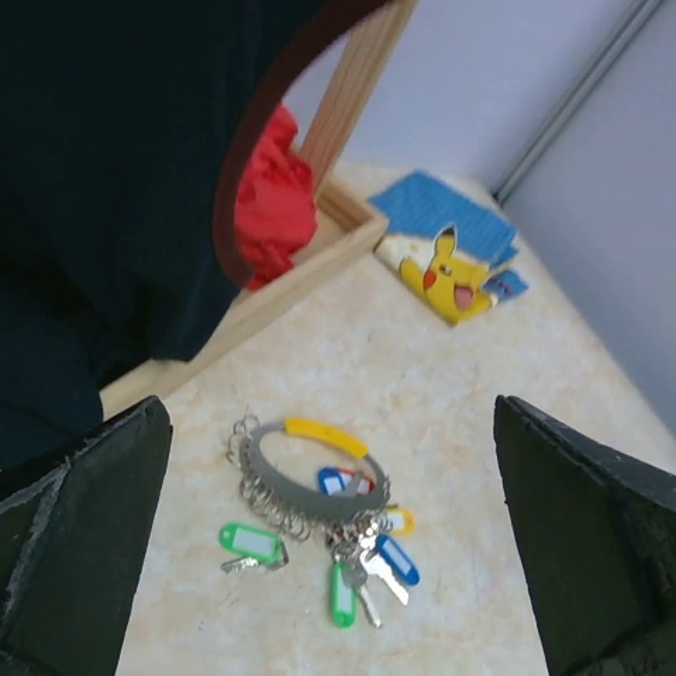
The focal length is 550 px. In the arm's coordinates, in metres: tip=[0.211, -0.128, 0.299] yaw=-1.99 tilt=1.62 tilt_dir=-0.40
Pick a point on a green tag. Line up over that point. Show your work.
Green tag: pixel (245, 541)
Going straight down, the gripper lands at: (157, 658)
Offset right in the image ≈ 0.049 m
Offset up in the image ≈ 0.085 m
Image right, in the arm's axes = (cos(yaw), sin(yaw)) = (cos(-1.99), sin(-1.99)) = (-0.407, -0.913)
Image up, in the arm's axes = (-sin(yaw), cos(yaw)) = (0.913, -0.407)
Move = offset right · image right + offset up · image up = 0.049 · (-0.407, -0.913) + 0.085 · (0.913, -0.407) = (0.058, -0.079) m
Target = tip + move = (0.211, -0.128) + (0.058, -0.079) = (0.269, -0.207) m
Distance to move = √(0.058² + (-0.079)²) = 0.098 m
Lined up to begin with (within 0.02 m)? 0.098 ≥ 0.02, so no
